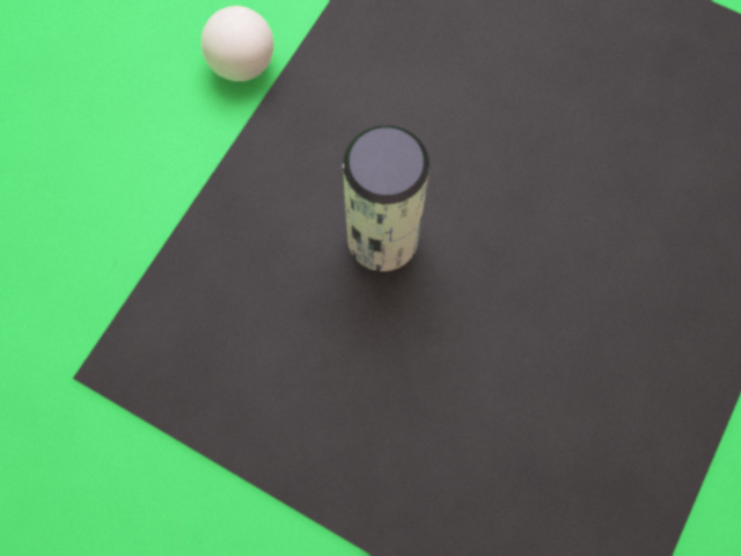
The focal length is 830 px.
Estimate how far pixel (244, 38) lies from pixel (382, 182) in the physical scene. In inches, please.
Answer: 8
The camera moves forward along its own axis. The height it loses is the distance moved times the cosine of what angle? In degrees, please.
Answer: 18
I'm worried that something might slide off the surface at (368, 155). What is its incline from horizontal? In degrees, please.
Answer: 0
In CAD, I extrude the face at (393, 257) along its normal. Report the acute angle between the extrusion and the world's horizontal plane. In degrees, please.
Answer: 0
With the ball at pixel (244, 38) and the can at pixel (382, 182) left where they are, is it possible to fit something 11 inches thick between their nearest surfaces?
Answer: No.
